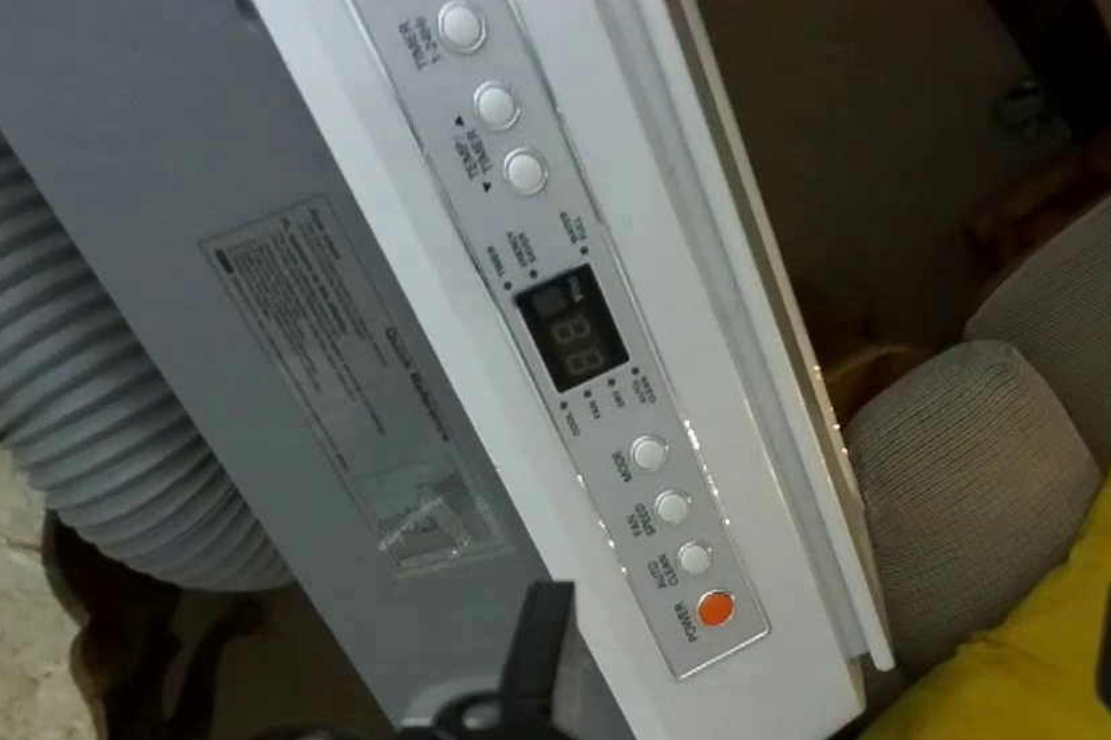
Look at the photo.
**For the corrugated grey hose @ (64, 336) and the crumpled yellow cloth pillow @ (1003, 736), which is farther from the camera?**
the crumpled yellow cloth pillow

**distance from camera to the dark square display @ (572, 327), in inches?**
14.0 inches

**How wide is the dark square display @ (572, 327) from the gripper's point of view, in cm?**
3.0 centimeters

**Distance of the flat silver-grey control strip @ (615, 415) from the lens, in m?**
0.373 meters

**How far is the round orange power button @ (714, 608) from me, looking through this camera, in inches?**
16.2 inches

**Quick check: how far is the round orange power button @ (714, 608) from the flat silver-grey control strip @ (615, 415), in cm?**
9.5 centimeters

